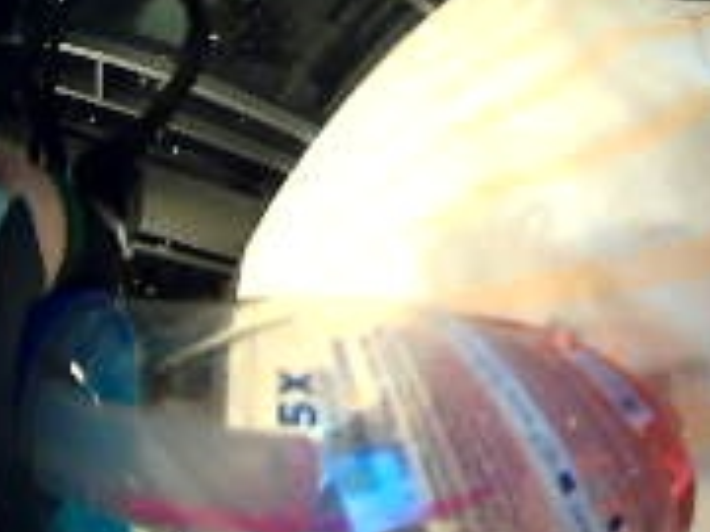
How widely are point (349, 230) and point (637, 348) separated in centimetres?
26.6

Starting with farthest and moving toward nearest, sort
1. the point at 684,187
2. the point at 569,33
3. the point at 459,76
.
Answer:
the point at 459,76 > the point at 569,33 > the point at 684,187

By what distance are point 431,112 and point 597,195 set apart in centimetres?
16.8

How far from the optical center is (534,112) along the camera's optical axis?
154mm

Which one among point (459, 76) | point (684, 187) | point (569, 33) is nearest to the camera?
point (684, 187)

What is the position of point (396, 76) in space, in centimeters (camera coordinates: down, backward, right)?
(-21.6, -32.7, 3.8)

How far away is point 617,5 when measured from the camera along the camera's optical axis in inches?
4.13

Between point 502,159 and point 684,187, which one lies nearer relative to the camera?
point 684,187

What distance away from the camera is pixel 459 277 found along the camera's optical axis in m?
0.182

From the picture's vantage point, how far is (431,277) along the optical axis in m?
0.203

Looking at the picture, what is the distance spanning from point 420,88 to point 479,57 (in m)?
0.074

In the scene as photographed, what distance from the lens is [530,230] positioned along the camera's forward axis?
0.145m

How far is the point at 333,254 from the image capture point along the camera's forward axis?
339 millimetres

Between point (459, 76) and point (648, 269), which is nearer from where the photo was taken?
point (648, 269)

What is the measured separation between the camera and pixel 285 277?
0.467 metres

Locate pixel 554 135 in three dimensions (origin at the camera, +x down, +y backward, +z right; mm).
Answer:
(-71, -141, 104)

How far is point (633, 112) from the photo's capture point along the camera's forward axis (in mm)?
101

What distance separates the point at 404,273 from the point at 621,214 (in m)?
0.149

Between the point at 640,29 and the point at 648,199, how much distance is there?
108 mm

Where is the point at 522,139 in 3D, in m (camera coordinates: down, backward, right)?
(-0.074, -0.159, 0.094)

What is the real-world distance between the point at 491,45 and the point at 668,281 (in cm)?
21.7

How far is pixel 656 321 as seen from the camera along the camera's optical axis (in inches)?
3.32

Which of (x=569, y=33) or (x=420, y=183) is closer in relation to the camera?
(x=569, y=33)
